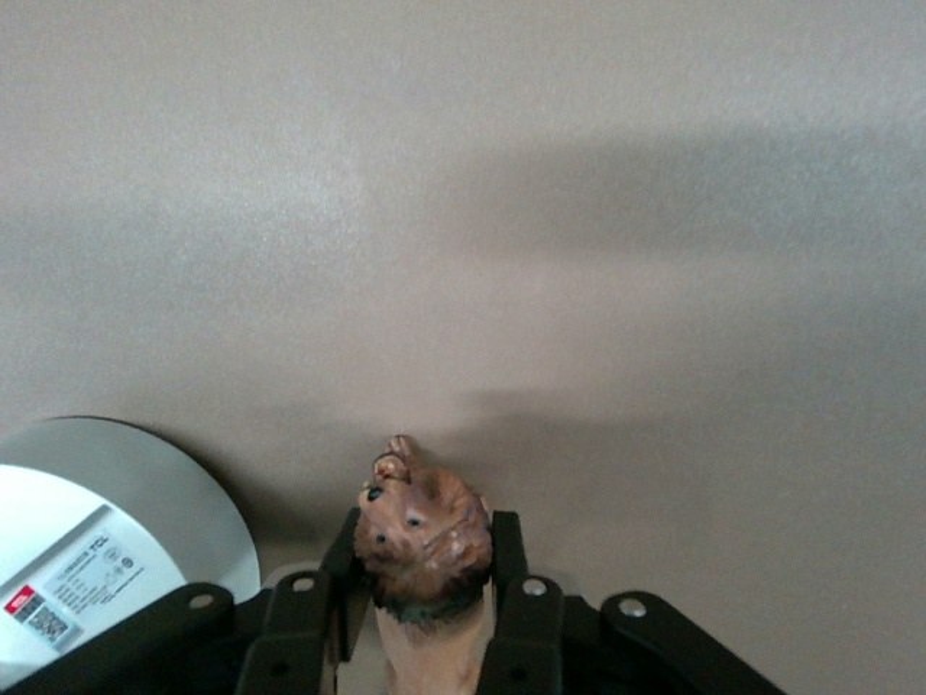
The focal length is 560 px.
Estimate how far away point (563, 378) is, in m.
0.175
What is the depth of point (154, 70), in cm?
16.1
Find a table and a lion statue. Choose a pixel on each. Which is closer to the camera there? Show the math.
Table: at (579, 219), depth: about 16.3 cm
Lion statue: at (423, 542), depth: about 11.9 cm
Comparison: 11.9 < 16.3
Answer: lion statue
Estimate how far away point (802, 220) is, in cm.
15.9
